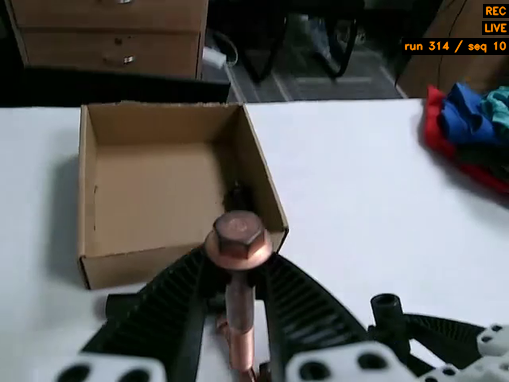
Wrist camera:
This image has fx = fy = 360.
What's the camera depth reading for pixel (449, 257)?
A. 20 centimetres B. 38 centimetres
B

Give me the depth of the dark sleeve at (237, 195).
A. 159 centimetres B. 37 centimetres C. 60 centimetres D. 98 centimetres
B

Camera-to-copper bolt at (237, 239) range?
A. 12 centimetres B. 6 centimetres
A

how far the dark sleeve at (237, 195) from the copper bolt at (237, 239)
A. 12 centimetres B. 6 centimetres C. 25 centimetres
C

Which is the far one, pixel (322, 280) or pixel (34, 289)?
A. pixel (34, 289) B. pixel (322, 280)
B

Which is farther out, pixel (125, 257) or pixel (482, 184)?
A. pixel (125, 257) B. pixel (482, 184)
B

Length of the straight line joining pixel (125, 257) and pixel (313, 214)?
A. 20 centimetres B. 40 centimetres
A

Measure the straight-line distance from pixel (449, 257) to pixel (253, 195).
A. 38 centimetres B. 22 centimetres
B

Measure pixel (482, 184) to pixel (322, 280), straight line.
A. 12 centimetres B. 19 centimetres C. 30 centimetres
C

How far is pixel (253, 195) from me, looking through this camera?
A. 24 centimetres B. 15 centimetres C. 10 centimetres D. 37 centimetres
D

